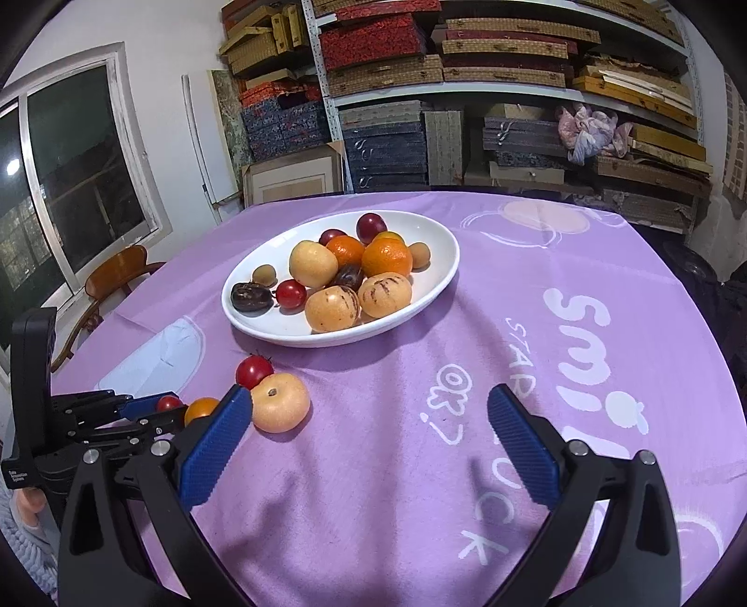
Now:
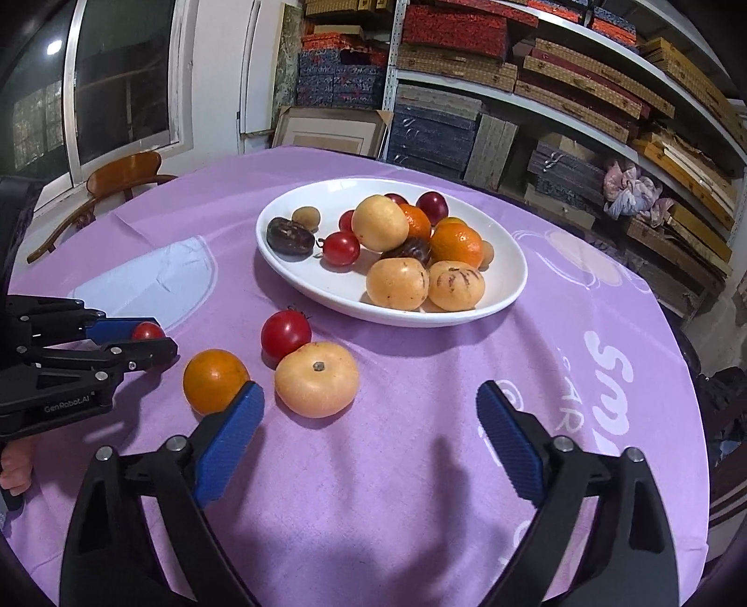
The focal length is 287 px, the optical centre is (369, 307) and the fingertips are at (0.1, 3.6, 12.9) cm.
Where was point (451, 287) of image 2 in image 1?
[374, 299]
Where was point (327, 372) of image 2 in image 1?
[278, 395]
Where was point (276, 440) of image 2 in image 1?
[256, 455]
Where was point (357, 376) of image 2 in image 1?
[304, 394]
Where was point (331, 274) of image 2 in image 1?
[289, 317]
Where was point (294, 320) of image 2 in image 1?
[257, 362]
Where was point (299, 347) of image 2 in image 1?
[259, 382]
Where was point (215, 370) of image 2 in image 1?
[204, 410]
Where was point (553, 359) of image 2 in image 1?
[497, 331]
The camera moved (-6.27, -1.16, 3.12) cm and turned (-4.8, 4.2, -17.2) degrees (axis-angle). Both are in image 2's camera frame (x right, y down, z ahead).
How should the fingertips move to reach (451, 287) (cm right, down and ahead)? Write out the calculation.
Match in image 1: (374, 299)
Lens distortion: small
With the camera's turn undone = (374, 299) rotated by (4.8, -4.2, 17.2) degrees = (359, 274)
Parallax in x = 359 − 451 = -92 px
Pixels from centre = 359 − 369 = -10 px
Depth = (focal length × move right − pixels from centre × move ahead) ÷ parallax = (287 × (-6.27) − (-10) × 3.12) ÷ (-92) = (-1799.49 − (-31.2)) ÷ (-92) = -1768.29 ÷ (-92) = 19.2 cm
Right of the camera ≈ 5.7 cm
Down from the camera ≈ -1.3 cm
From the fingertips = (right, down, depth) − fingertips = (5.7, -1.3, 19.2) − (0.1, 3.6, 12.9) = (5.6, -4.9, 6.3) cm
If I closed now, would that point be between the fingertips? no
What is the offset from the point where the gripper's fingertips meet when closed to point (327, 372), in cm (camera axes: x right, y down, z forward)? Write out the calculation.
Match in image 1: (278, 395)
Lens distortion: too large to triangulate
Estimated depth ≈ 14.1 cm
Right of the camera = (x − centre x) × depth ÷ focal length = (327 − 369) × 14.1 ÷ 287 = -2.1 cm
Down from the camera = (y − centre y) × depth ÷ focal length = (372 − 307) × 14.1 ÷ 287 = 3.2 cm
From the fingertips = (right, down, depth) − fingertips = (-2.1, 3.2, 14.1) − (0.1, 3.6, 12.9) = (-2.2, -0.4, 1.2) cm
If I closed now, would that point be between the fingertips? maybe
